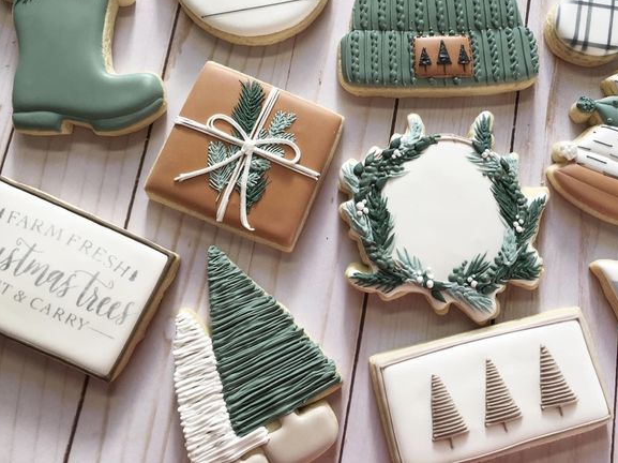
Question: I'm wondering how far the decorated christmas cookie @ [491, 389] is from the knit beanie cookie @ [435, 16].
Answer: Around 17 centimetres.

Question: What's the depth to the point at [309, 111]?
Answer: Approximately 45 centimetres.

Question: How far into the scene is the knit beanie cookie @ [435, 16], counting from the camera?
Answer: The depth is 47 centimetres.

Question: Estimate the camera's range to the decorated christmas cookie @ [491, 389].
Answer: Roughly 44 centimetres.

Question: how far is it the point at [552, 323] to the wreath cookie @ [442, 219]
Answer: About 7 centimetres apart.

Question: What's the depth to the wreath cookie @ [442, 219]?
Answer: 45 centimetres from the camera.

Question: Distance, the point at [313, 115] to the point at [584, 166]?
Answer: They're about 12 centimetres apart.

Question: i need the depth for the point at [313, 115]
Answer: 45 centimetres from the camera.

